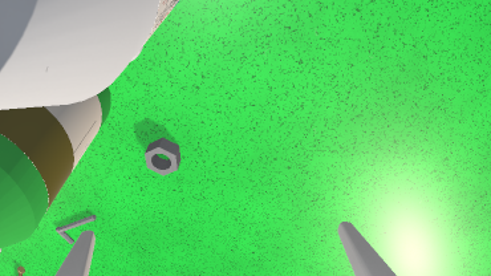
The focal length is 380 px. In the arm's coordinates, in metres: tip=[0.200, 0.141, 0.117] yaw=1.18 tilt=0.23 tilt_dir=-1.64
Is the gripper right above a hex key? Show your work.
Hex key: at (72, 226)
Going straight down, the gripper lands at: (241, 100)
Offset right in the picture ≈ -0.125 m
Offset up in the picture ≈ -0.129 m
Picture right, in the arm's axes = (cos(yaw), sin(yaw)) = (cos(1.18), sin(1.18)) = (0.381, 0.925)
Picture up, in the arm's axes = (-sin(yaw), cos(yaw)) = (-0.925, 0.381)
Move = offset right × picture right + offset up × picture up = -0.125 × (0.381, 0.925) + (-0.129) × (-0.925, 0.381) = (0.072, -0.165) m
Target = tip + move = (0.200, 0.141) + (0.072, -0.165) = (0.272, -0.024) m
Length of the move = √(0.072² + (-0.165)²) = 0.180 m
Lined up (within 0.02 m)? 0.180 ≥ 0.02, so no
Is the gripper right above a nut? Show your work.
Nut: at (159, 162)
Going straight down, the gripper lands at: (241, 100)
Offset right in the picture ≈ -0.047 m
Offset up in the picture ≈ -0.048 m
Picture right, in the arm's axes = (cos(yaw), sin(yaw)) = (cos(1.18), sin(1.18)) = (0.381, 0.925)
Picture up, in the arm's axes = (-sin(yaw), cos(yaw)) = (-0.925, 0.381)
Move = offset right × picture right + offset up × picture up = -0.047 × (0.381, 0.925) + (-0.048) × (-0.925, 0.381) = (0.026, -0.062) m
Target = tip + move = (0.200, 0.141) + (0.026, -0.062) = (0.226, 0.079) m
Length of the move = √(0.026² + (-0.062)²) = 0.067 m
Lined up (within 0.02 m)? 0.067 ≥ 0.02, so no
